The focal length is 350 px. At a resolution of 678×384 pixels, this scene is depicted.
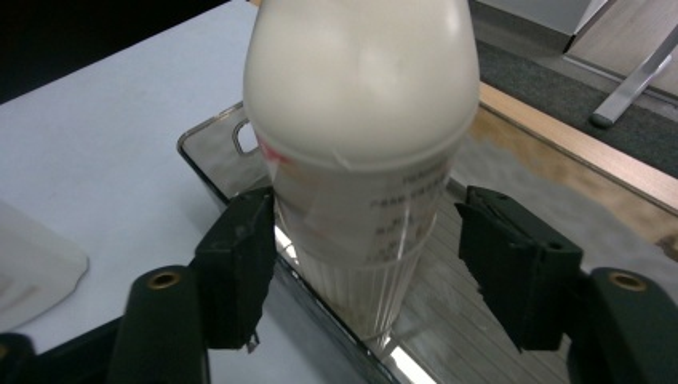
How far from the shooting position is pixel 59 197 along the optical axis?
0.907 ft

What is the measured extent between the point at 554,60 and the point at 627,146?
1.514 ft

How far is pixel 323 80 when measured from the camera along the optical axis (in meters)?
0.07

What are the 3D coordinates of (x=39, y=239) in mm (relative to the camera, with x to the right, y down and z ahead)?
(-179, 29, 207)

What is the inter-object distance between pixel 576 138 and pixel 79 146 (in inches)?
17.74

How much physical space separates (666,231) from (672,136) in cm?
130.8

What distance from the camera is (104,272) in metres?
0.24

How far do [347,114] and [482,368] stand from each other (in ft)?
0.62

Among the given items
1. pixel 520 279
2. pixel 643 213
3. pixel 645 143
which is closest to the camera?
pixel 520 279

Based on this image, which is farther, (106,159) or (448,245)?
(106,159)

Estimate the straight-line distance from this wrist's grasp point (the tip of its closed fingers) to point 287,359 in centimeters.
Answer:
13.5

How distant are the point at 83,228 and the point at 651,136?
58.28 inches

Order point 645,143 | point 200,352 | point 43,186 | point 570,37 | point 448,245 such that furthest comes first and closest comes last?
point 570,37
point 645,143
point 43,186
point 448,245
point 200,352

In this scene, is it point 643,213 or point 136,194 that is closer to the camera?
point 643,213

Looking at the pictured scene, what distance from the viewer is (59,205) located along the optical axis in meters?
0.27

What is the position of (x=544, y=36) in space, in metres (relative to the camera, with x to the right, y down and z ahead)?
(0.830, -0.626, 1.388)

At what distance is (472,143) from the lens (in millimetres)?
235

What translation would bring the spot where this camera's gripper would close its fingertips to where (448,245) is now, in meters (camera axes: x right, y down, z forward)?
(0.067, 0.031, 0.127)

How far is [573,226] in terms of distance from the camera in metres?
0.21

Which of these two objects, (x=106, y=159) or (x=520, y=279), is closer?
(x=520, y=279)

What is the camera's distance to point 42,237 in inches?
8.25

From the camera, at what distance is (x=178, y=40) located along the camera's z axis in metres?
0.40

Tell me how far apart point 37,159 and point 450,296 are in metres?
0.36

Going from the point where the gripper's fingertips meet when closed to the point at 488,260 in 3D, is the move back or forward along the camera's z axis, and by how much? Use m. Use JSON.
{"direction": "back", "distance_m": 0.025}

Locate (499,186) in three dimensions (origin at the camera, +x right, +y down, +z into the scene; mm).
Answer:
(112, -4, 240)

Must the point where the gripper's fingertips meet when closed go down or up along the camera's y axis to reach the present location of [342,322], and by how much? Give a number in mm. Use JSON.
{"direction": "down", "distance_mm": 46}

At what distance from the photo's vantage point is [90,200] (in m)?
0.27
